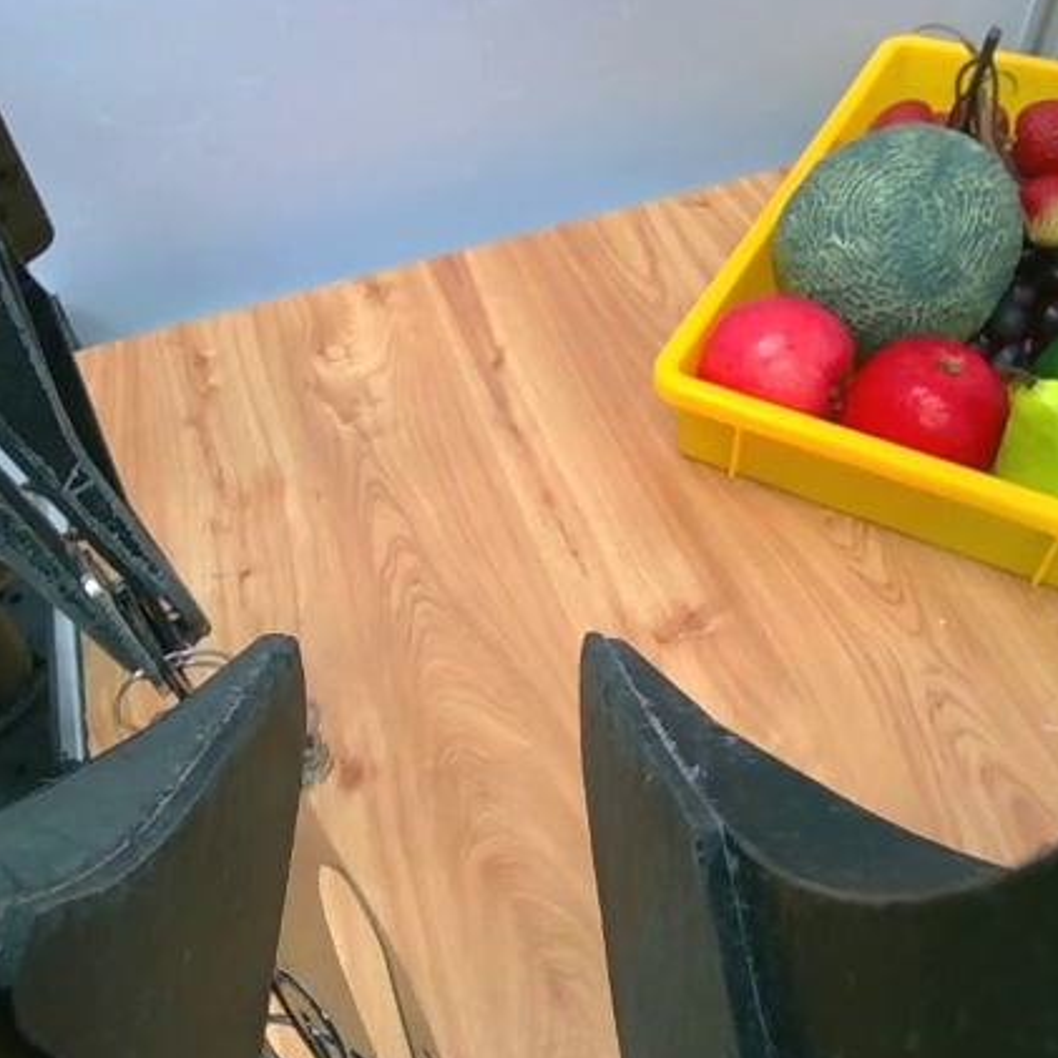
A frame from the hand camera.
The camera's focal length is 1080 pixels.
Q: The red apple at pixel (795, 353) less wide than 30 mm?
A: no
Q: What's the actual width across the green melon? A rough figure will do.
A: approximately 114 mm
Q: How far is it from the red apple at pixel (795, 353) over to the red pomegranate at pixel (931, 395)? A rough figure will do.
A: approximately 64 mm
